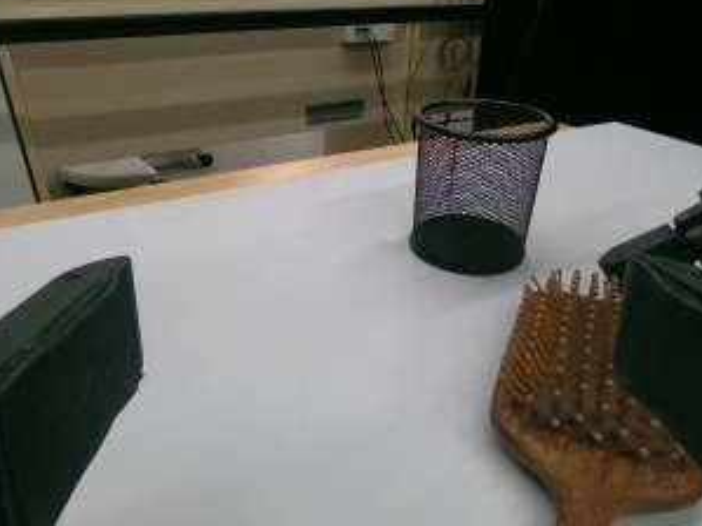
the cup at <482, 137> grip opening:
7.5 cm.
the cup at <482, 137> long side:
12.4 cm.
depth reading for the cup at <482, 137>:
29.7 cm.
